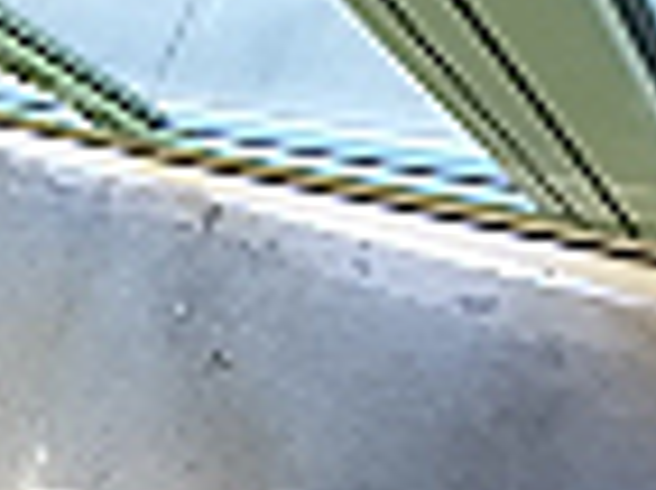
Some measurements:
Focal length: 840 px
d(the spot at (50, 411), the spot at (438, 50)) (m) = 1.17
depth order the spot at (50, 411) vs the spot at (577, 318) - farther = spot at (50, 411)
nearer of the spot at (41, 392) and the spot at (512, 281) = spot at (512, 281)
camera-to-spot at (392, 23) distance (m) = 0.76
